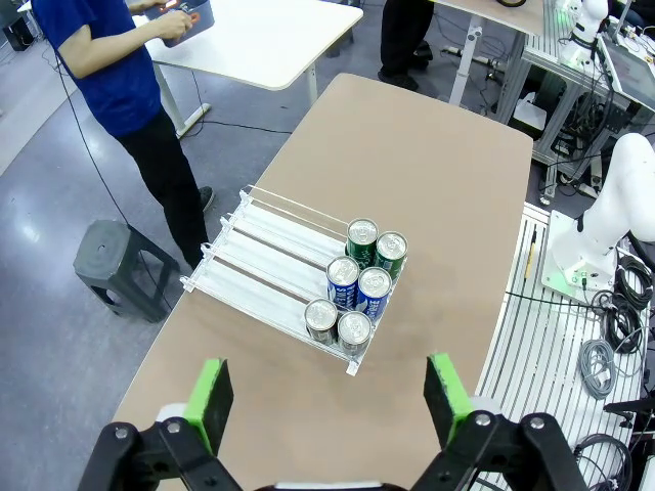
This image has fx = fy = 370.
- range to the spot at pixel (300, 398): 0.61 m
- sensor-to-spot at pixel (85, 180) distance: 2.02 m
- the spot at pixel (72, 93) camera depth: 2.48 m
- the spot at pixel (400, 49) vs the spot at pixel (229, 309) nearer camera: the spot at pixel (229, 309)
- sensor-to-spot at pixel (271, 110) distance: 2.21 m
